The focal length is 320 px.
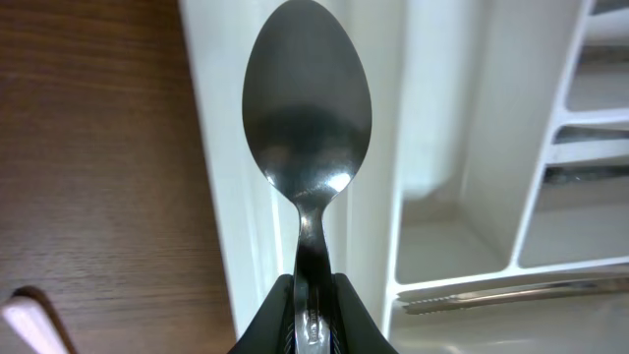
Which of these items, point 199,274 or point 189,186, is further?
point 199,274

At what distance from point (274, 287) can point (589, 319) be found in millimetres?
334

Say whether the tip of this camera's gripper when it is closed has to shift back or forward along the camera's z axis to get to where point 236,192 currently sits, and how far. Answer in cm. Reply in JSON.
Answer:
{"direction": "forward", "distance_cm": 6.9}

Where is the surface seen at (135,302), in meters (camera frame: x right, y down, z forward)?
(-0.131, 0.090, 0.229)

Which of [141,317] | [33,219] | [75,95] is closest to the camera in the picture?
[75,95]

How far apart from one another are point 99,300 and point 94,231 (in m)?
0.057

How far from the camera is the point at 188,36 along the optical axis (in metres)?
0.169

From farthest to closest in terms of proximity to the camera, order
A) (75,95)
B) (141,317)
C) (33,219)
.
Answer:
(141,317) > (33,219) > (75,95)

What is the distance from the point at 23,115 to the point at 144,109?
2.50 inches

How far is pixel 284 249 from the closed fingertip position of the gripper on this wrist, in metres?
0.136

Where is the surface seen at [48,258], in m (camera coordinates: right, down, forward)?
(-0.175, 0.053, 0.207)

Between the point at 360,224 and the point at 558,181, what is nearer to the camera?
the point at 360,224

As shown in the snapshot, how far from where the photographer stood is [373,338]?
59mm

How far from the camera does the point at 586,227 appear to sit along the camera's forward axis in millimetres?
232

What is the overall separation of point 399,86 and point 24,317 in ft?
0.972

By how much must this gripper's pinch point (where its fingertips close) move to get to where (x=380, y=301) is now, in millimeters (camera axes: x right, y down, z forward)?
(41, 43, 102)

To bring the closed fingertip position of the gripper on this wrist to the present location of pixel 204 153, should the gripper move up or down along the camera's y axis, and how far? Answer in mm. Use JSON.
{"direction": "up", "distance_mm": 48}

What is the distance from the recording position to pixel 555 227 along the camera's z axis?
0.761ft

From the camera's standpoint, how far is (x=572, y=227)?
232 mm

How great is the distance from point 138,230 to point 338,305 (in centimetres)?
18.3

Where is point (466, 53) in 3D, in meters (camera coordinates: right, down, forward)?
(0.090, -0.074, 0.189)

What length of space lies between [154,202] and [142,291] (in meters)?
0.073

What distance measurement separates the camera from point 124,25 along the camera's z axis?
0.163 metres

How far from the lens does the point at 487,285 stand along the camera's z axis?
0.880ft

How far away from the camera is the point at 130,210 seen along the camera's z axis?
7.96 inches

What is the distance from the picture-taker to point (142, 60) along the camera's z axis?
0.170 m

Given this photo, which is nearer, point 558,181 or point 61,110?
point 61,110
